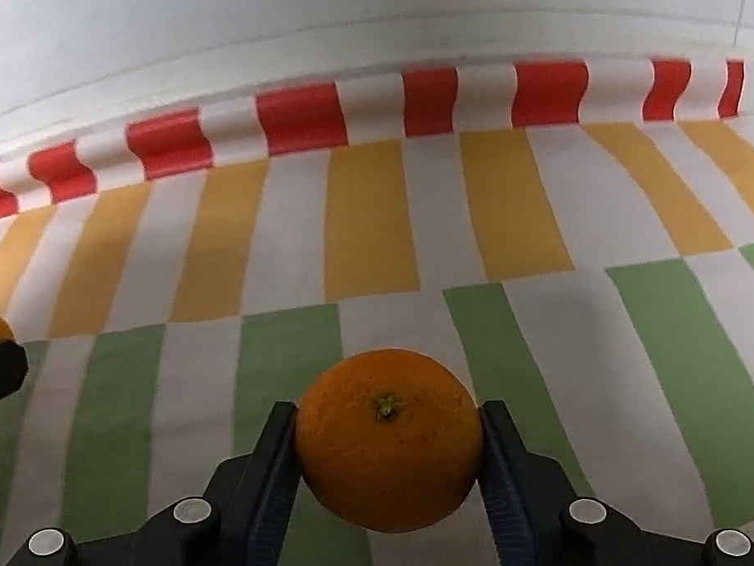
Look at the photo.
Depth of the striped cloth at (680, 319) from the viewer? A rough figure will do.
Roughly 17 centimetres.
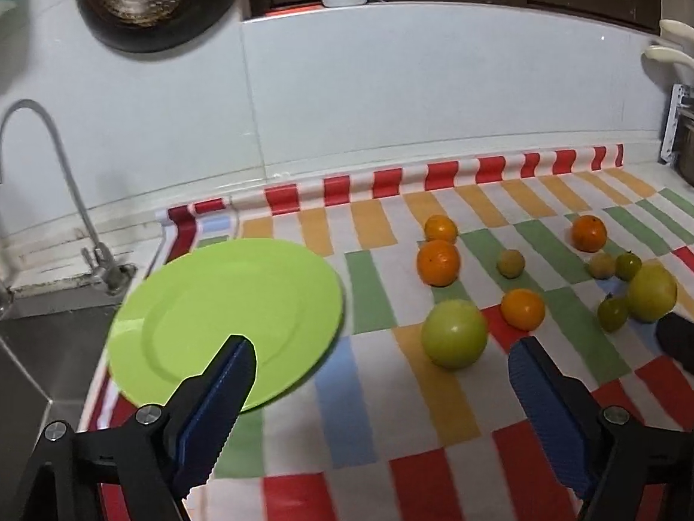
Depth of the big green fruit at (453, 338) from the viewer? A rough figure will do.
Roughly 24 centimetres.
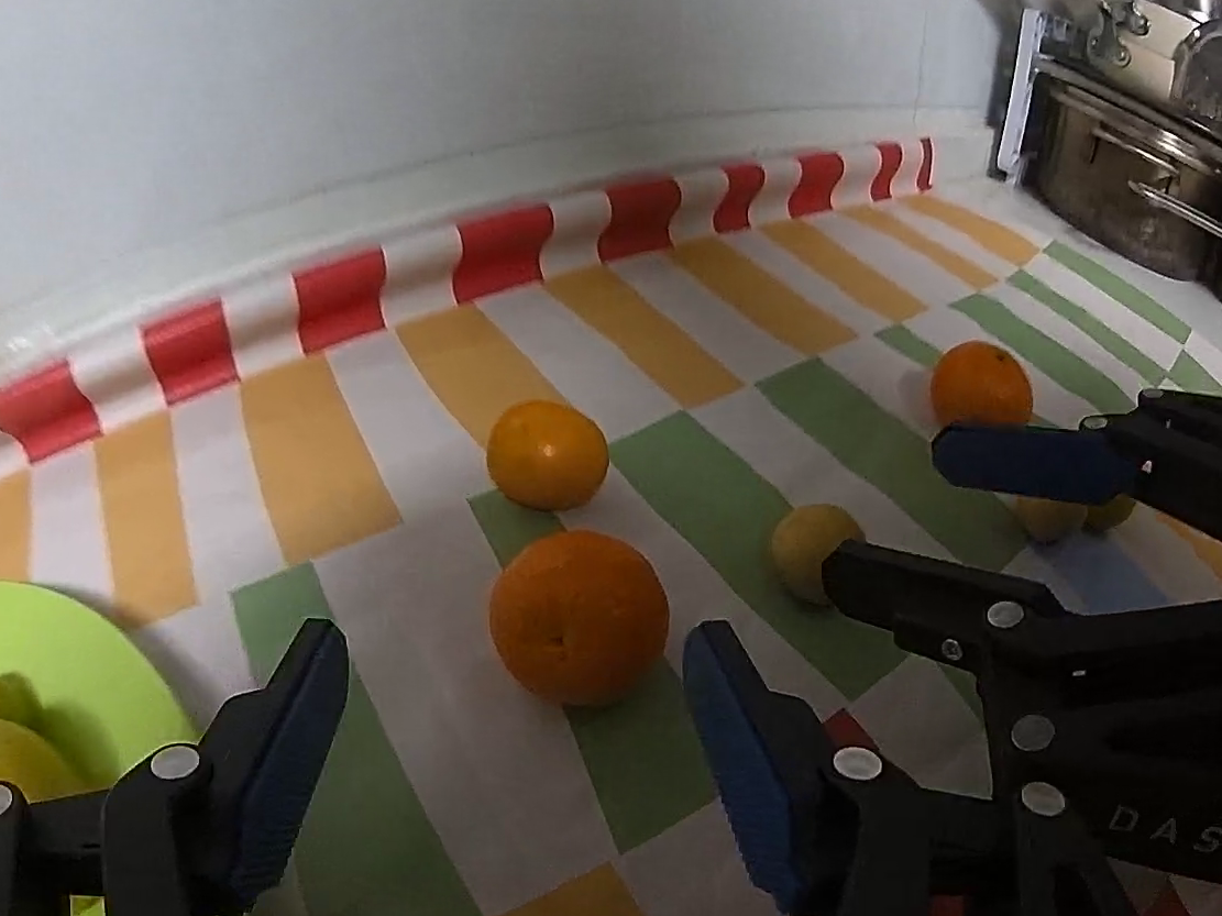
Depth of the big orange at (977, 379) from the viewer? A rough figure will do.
Roughly 20 centimetres.
